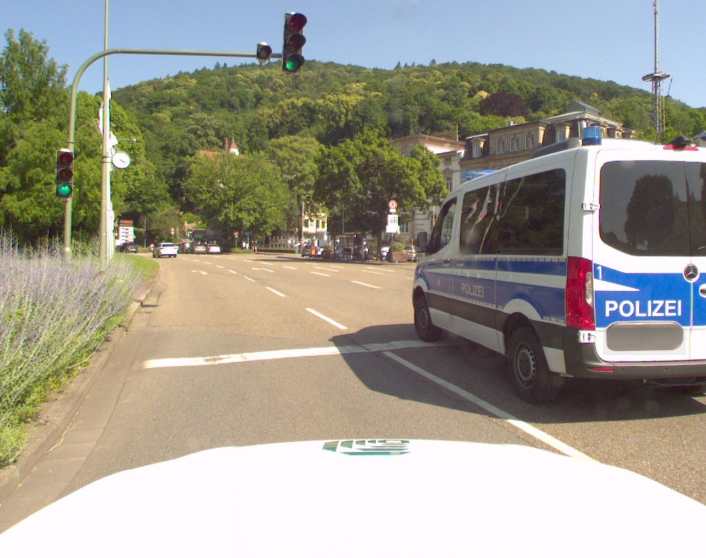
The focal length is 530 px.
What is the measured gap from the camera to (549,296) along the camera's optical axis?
4.62m

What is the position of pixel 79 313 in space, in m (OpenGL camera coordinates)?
(-2.68, -0.32, -5.32)

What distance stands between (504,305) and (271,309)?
766 centimetres

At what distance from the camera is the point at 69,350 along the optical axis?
18.1ft

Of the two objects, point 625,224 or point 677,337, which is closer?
point 677,337

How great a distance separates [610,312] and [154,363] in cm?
546

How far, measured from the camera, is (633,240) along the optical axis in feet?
15.3

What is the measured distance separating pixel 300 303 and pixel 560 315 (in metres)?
9.40

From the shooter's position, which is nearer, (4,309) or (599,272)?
(4,309)

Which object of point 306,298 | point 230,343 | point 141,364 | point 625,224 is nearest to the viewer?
point 625,224

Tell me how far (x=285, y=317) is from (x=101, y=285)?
4.73 metres

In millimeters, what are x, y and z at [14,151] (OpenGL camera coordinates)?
(-23174, 8617, -36156)

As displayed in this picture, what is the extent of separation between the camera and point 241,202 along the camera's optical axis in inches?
2866

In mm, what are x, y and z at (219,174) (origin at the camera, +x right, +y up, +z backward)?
(-18776, 14569, -74333)

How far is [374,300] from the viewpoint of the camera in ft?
45.3

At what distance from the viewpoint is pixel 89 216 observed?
3905 cm

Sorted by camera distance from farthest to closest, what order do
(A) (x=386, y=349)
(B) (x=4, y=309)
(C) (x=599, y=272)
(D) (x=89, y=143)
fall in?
(D) (x=89, y=143) → (A) (x=386, y=349) → (C) (x=599, y=272) → (B) (x=4, y=309)

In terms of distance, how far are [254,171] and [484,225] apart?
7252cm

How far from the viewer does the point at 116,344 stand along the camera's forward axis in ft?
27.1

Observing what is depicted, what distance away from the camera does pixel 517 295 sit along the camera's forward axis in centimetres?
522

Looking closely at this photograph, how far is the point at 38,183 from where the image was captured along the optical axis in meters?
42.7

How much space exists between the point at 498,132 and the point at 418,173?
19001mm

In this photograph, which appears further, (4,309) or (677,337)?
(677,337)
